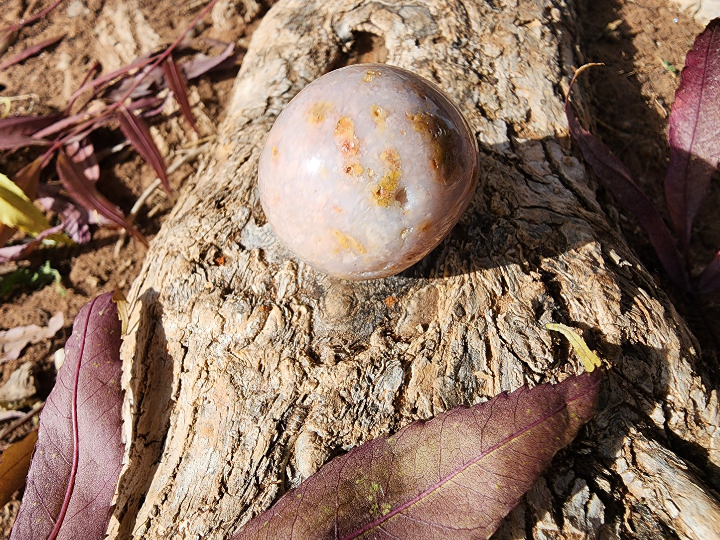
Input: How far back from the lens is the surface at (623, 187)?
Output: That's 22.4 cm.
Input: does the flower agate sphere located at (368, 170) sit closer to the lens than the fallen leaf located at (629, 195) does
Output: yes
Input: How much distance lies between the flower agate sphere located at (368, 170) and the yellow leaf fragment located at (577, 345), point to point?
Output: About 6.9 cm.
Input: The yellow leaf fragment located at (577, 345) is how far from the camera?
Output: Depth: 18.5 cm.
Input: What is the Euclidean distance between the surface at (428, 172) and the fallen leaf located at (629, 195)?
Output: It's about 8.3 cm.
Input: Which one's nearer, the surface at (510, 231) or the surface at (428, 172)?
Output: The surface at (428, 172) is nearer.
